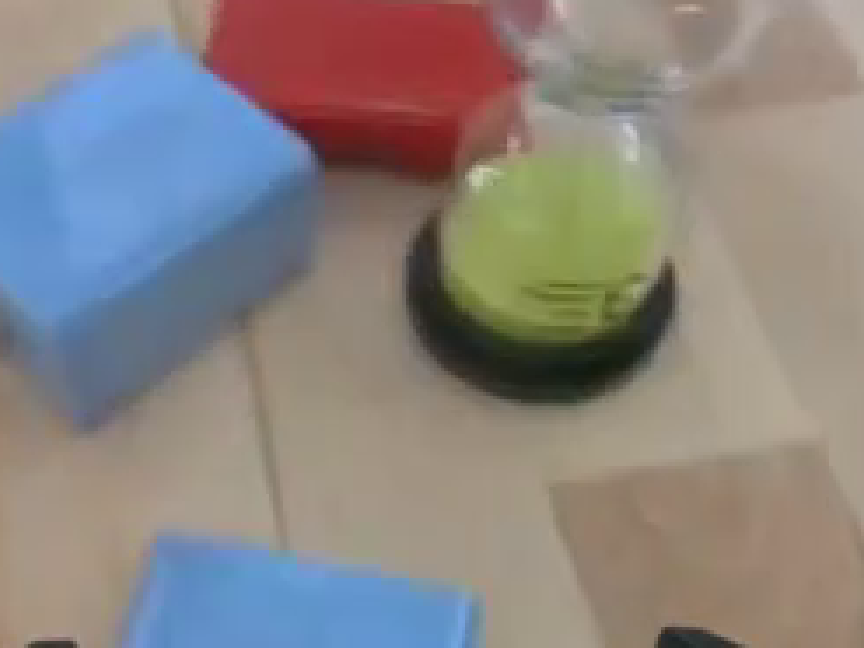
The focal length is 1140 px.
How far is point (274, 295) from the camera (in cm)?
20.3
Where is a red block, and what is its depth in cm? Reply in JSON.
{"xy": [365, 64], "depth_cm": 20.8}
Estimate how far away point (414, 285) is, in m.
0.20
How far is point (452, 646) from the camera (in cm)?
14.1
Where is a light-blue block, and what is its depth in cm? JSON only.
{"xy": [110, 215], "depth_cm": 17.8}
